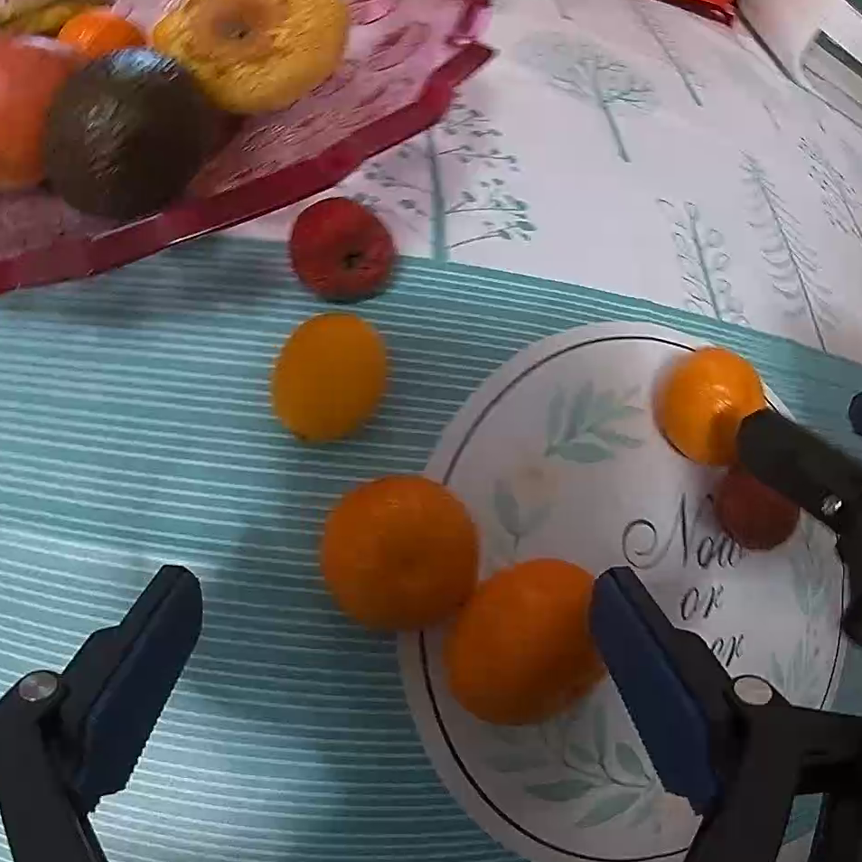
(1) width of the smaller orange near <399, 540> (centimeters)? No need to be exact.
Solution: 4 cm
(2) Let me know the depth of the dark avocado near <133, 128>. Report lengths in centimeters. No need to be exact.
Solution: 13 cm
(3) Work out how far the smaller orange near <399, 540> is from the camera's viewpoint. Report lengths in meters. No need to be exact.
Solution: 0.13 m
